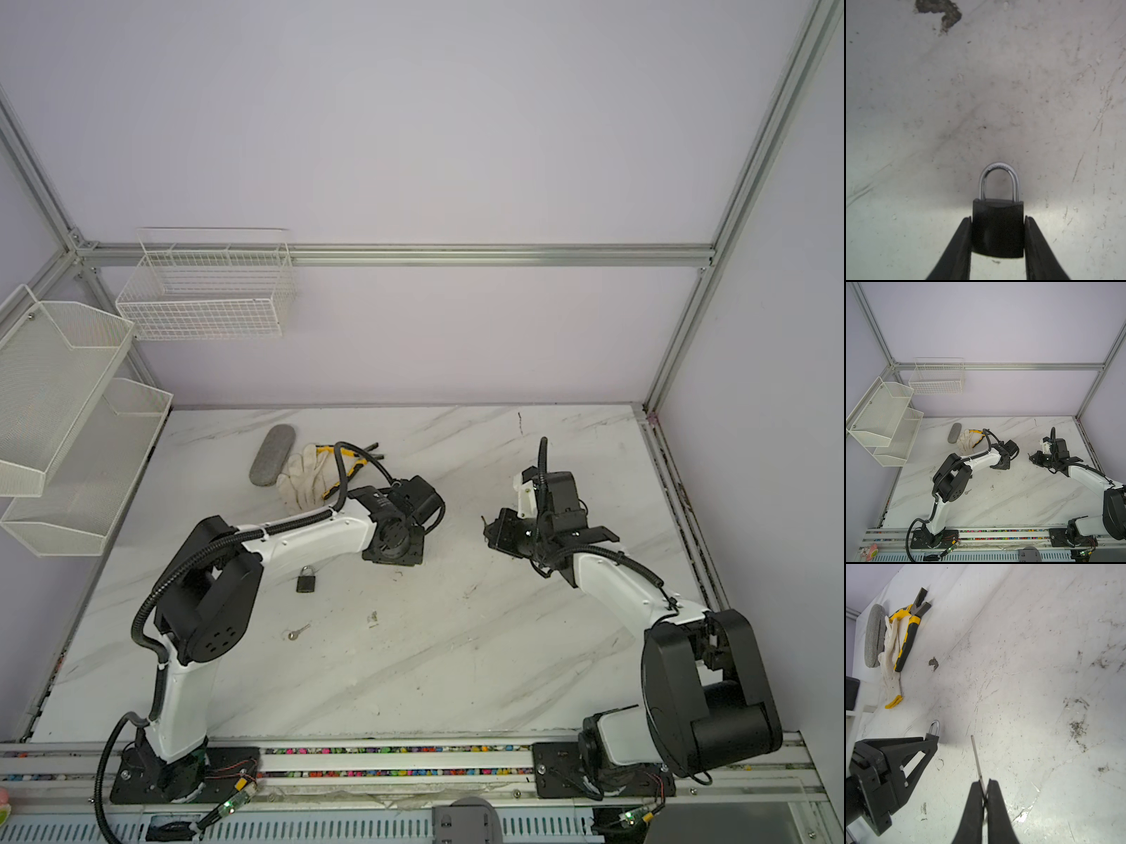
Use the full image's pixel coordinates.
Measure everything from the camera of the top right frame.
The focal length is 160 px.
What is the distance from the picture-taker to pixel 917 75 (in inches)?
4.54

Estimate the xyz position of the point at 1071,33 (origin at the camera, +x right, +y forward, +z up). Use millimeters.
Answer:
(58, 101, 67)

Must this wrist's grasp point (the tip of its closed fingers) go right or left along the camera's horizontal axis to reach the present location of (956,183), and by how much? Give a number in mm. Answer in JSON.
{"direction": "left", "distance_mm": 29}

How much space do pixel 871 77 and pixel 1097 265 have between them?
21.5 centimetres

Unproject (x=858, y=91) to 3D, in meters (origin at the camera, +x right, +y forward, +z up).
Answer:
(-0.091, 0.121, 0.033)

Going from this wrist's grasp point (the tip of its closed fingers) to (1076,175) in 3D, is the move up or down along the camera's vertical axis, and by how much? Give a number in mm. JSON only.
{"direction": "up", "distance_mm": 25}

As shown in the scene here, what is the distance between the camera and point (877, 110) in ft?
0.40

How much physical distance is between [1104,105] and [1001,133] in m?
0.07

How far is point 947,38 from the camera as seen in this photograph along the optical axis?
0.11 meters

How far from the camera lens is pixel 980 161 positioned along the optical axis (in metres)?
0.12

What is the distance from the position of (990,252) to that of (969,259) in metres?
0.01

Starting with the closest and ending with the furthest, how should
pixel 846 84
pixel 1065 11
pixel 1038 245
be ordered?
pixel 1038 245 → pixel 1065 11 → pixel 846 84

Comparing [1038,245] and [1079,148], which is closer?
[1038,245]

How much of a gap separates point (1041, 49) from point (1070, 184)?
92 mm

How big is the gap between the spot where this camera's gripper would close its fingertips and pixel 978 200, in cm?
1.9

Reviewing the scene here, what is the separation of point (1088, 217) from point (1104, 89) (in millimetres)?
89

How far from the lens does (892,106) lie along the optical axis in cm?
12.0

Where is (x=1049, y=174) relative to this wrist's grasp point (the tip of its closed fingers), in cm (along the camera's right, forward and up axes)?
(4.0, 1.8, 2.6)

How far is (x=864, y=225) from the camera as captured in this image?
0.436ft

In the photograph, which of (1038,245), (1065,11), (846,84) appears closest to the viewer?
(1038,245)

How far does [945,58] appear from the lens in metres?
0.11

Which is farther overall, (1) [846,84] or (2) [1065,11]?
(1) [846,84]

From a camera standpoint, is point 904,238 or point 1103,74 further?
point 904,238

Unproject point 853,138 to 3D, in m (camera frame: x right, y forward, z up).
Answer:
(-0.097, 0.126, 0.001)

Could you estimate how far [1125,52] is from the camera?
9.8 centimetres

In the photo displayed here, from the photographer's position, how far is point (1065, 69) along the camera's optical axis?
0.340 ft

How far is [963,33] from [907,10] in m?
0.04
